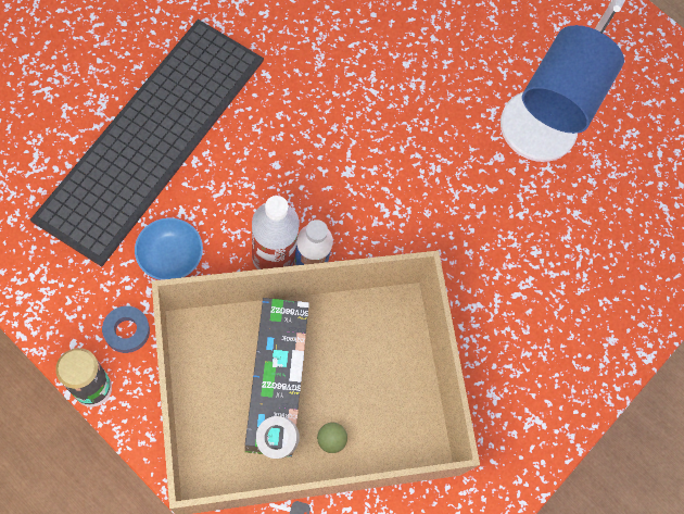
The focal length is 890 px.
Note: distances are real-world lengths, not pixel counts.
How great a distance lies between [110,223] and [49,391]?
0.715 metres

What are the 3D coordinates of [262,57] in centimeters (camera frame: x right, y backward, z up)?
(-13.1, -147.0, 32.8)

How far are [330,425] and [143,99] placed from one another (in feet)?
1.947

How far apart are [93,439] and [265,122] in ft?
2.777

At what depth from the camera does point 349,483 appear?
1142mm

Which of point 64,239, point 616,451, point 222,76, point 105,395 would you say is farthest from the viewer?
point 616,451

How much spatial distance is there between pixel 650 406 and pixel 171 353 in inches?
47.73

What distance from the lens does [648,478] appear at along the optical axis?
1.969m

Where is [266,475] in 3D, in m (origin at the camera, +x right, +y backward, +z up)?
(-0.105, -1.250, -0.305)

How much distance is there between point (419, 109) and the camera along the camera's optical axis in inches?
58.21

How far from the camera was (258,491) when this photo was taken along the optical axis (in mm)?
1128

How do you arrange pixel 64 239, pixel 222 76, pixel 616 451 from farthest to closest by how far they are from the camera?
pixel 616 451
pixel 222 76
pixel 64 239

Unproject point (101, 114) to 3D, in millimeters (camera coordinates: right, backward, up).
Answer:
(-382, -1420, 226)

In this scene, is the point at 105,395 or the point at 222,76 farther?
the point at 222,76

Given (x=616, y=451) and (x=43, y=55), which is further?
(x=616, y=451)

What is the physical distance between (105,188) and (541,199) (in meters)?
0.685

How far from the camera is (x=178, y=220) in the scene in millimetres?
1344

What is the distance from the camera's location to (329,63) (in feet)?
4.896

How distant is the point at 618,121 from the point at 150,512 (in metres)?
1.194

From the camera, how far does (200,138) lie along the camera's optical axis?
1.409m

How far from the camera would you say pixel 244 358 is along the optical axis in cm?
130.4

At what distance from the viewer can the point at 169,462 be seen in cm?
113.0
